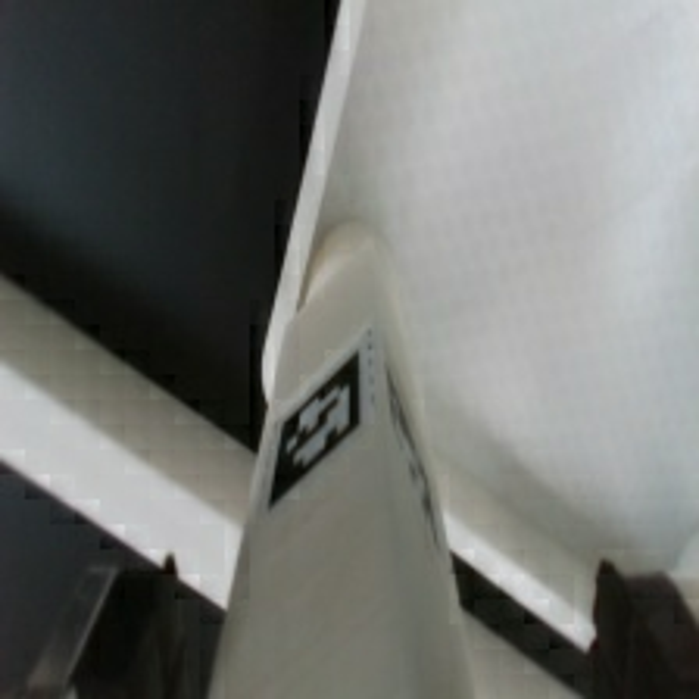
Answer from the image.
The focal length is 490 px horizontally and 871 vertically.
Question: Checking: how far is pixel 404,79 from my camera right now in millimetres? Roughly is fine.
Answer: 168 mm

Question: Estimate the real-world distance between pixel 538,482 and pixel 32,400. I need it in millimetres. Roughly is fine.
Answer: 185 mm

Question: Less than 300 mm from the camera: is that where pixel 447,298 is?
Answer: yes

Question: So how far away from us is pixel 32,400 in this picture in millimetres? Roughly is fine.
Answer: 162 mm

